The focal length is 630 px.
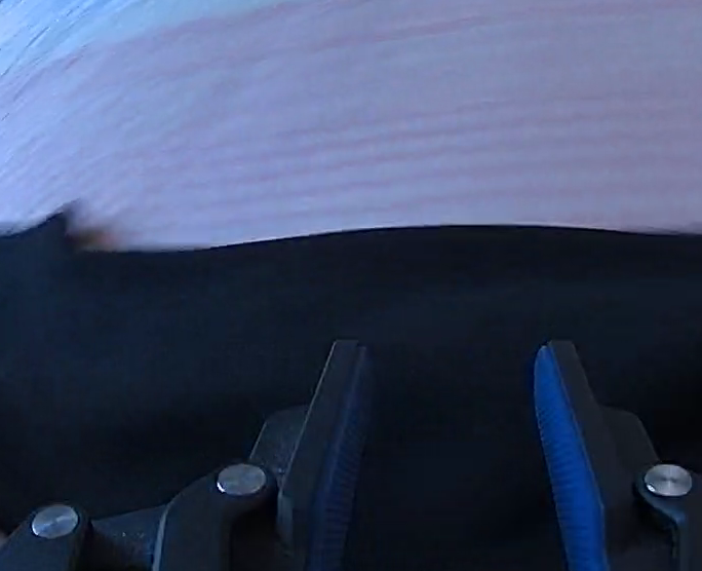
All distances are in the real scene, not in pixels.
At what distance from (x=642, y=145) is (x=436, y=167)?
0.086m

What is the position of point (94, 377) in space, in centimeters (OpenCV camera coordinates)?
(-10.8, 4.1, 24.8)

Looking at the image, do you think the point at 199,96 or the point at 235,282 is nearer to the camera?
the point at 235,282

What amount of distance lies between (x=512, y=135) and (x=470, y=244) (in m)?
0.068

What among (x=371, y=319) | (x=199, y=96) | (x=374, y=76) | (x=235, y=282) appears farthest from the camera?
(x=199, y=96)

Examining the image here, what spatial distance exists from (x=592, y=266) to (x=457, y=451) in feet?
0.236

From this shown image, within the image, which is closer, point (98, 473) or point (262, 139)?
point (98, 473)

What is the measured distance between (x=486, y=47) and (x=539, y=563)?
24.9 centimetres

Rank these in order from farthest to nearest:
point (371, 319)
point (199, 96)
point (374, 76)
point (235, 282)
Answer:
point (199, 96)
point (374, 76)
point (235, 282)
point (371, 319)

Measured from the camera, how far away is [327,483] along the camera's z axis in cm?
8.2

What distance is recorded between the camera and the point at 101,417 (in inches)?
9.20

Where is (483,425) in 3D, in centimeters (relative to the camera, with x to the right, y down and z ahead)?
(3.7, 4.1, 17.6)

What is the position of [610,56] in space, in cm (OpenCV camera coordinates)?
(12.1, -10.6, 26.3)

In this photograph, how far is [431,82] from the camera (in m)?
0.301

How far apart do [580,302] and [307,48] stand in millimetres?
260

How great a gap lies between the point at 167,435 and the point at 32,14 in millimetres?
691

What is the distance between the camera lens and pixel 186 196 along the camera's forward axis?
321mm

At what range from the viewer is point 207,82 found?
0.389 metres

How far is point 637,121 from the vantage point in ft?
0.757

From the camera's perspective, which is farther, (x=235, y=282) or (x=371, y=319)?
(x=235, y=282)

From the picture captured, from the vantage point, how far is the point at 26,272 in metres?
0.311

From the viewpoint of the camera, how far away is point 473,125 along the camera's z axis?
26.7 centimetres

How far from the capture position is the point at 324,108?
12.63 inches
